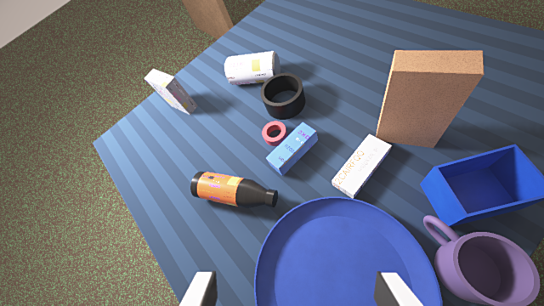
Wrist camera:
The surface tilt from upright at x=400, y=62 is 90 degrees.
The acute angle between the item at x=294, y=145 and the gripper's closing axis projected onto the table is 44 degrees.
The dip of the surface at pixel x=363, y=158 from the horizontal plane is 0 degrees.
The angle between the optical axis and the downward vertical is 32 degrees.
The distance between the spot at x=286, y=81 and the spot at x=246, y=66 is 101 mm.
